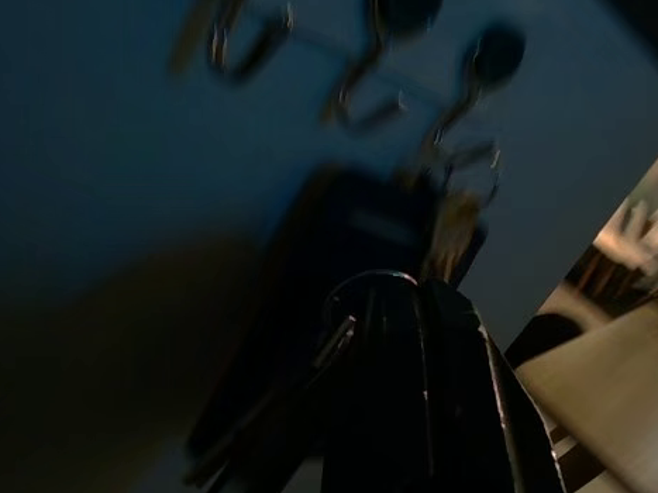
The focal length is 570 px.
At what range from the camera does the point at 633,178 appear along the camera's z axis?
266 mm

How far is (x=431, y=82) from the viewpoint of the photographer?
5.48 inches

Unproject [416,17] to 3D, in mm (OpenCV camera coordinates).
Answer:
(20, -51, 123)

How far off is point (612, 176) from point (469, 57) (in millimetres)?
145

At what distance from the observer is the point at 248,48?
10.6 centimetres

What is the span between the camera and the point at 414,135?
0.15 m

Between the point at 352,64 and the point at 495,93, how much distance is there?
2.11 inches

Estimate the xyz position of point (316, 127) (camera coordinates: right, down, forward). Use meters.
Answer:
(-0.003, -0.027, 0.130)

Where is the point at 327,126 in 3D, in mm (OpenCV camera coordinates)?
(0, -28, 132)

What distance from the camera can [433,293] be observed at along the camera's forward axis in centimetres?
9.7

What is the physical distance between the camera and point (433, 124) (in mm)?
150

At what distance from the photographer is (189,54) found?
0.337 feet

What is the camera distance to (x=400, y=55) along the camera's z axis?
0.13 m

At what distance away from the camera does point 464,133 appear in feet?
0.52
